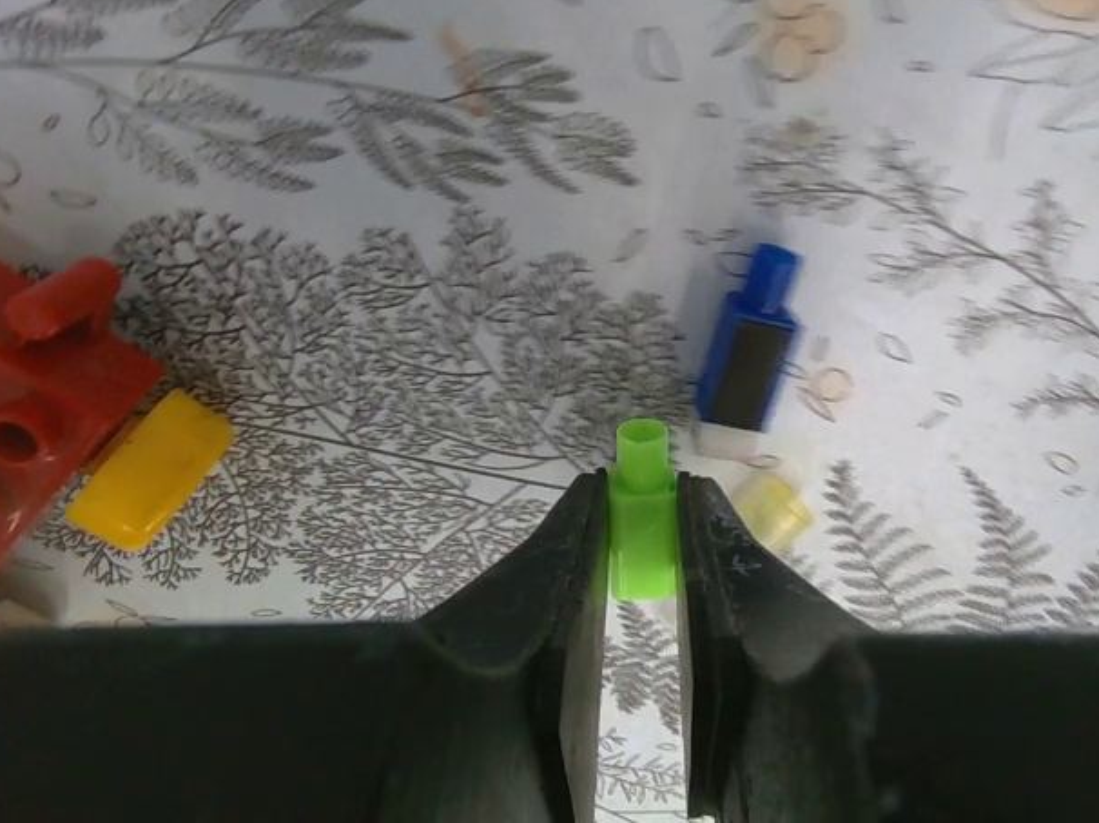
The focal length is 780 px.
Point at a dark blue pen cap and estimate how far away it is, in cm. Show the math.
Pixel: (775, 261)
Edge pixels: (757, 312), (780, 247)
Size in pixels = √((780 − 757)² + (312 − 247)²) = 69 px
Real size ≈ 1.2 cm
Distance from the camera = focal length × real size / size in pixels = 780 × 1.2 / 69 = 13.6 cm
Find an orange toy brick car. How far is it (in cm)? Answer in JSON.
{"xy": [22, 387], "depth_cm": 11.1}
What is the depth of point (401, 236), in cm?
13.5
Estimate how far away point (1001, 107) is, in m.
0.14
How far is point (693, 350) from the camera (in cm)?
15.0
